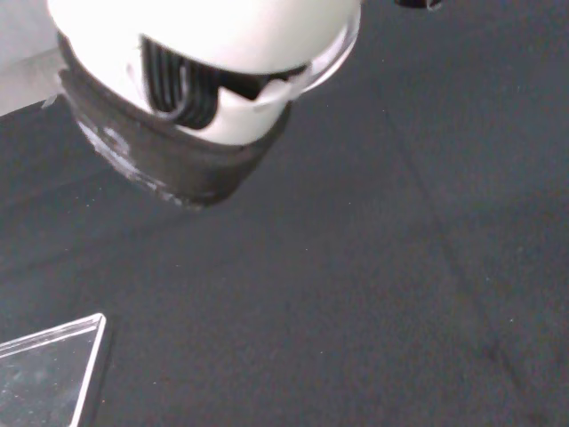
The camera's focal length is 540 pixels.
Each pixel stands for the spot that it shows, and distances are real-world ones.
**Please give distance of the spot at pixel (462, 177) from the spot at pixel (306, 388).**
Measured point to point, the spot at pixel (462, 177) and the spot at pixel (306, 388) are 0.19 m apart.

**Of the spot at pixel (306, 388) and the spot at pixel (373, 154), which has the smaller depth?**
Of the spot at pixel (373, 154) and the spot at pixel (306, 388), the one nearer the lens is the spot at pixel (306, 388).

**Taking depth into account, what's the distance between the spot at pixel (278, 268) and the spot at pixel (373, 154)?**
The actual distance between the spot at pixel (278, 268) and the spot at pixel (373, 154) is close to 0.13 m.

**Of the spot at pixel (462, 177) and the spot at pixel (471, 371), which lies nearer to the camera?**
Of the spot at pixel (462, 177) and the spot at pixel (471, 371), the camera is closer to the spot at pixel (471, 371).

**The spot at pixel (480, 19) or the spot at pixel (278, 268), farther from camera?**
Seen from the camera, of the spot at pixel (480, 19) and the spot at pixel (278, 268) the further one is the spot at pixel (480, 19).

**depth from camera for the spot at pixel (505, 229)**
The range from the camera to the spot at pixel (505, 229) is 0.33 m.

